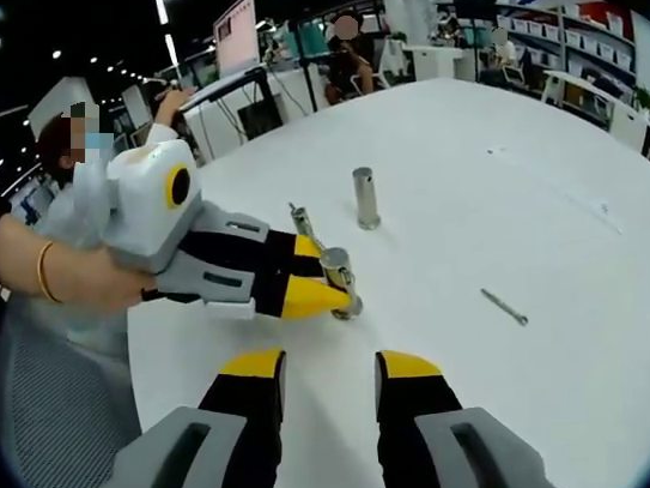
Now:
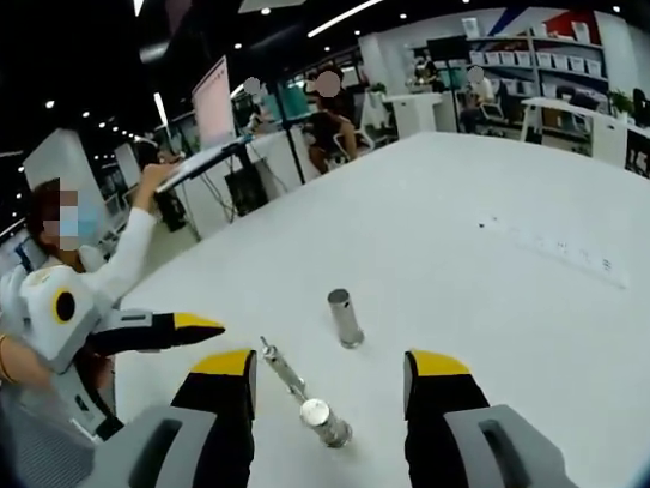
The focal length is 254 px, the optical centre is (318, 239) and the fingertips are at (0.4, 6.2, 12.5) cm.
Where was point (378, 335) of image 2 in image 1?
[394, 226]
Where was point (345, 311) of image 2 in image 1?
[367, 185]
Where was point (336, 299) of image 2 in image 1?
[360, 173]
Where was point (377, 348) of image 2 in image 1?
[392, 236]
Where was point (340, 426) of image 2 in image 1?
[353, 297]
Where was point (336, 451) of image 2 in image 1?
[345, 322]
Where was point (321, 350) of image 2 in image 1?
[339, 227]
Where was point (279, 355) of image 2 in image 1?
[306, 216]
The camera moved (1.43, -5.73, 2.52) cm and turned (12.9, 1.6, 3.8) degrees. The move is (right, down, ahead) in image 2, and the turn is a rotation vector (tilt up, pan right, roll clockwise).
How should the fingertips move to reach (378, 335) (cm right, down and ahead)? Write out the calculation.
In image 1: (394, 226)
Lens distortion: too large to triangulate
Estimated depth: about 23.7 cm
Right of the camera: about 6.1 cm
Down from the camera: about 9.7 cm
From the fingertips = (right, down, depth) - fingertips = (6.1, 9.7, 23.7) - (0.4, 6.2, 12.5) = (5.7, 3.5, 11.2) cm
Between the fingers? no
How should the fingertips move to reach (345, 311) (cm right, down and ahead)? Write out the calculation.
In image 1: (367, 185)
Lens distortion: small
With the camera's turn undone = (367, 185) rotated by (-12.9, -1.6, -3.8) degrees = (357, 240)
Disparity in y = 240 - 311 = -71 px
Pixels from centre = 240 - 239 = 1 px
Depth = (focal length * move down - pixels from centre * move ahead) / disparity = (254 * (-5.73) - 1 * 2.52) / (-71) = (-1455.42 - 2.52) / (-71) = -1457.94 / (-71) = 20.5 cm
Right of the camera: about 2.3 cm
Down from the camera: about 6.0 cm
From the fingertips = (right, down, depth) - fingertips = (2.3, 6.0, 20.5) - (0.4, 6.2, 12.5) = (1.9, -0.2, 8.0) cm
Between the fingers? no
